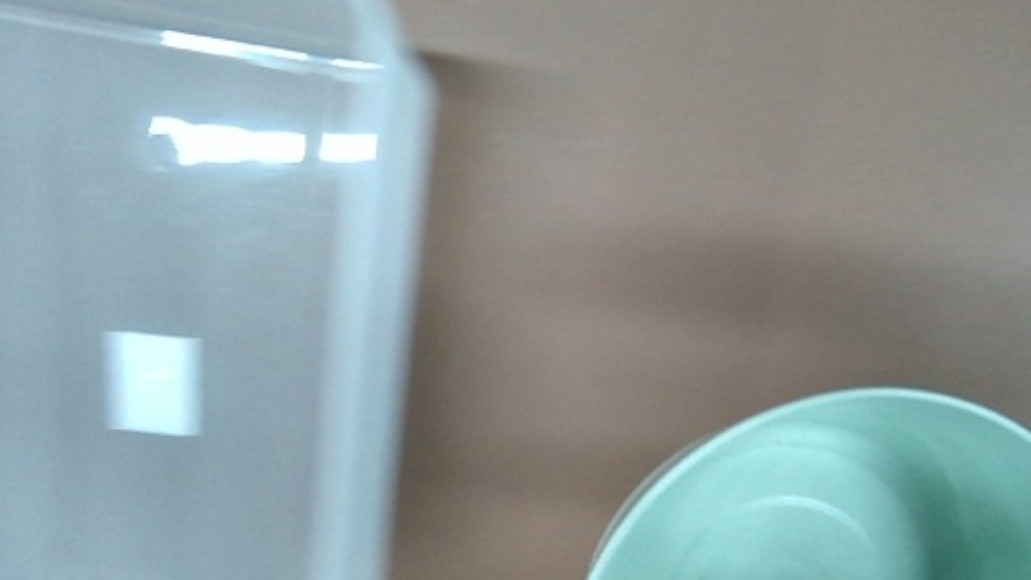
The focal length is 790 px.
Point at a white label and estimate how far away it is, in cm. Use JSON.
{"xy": [153, 373], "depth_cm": 35.6}
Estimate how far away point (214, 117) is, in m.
0.330
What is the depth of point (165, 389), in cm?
35.7
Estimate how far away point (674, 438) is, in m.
0.365
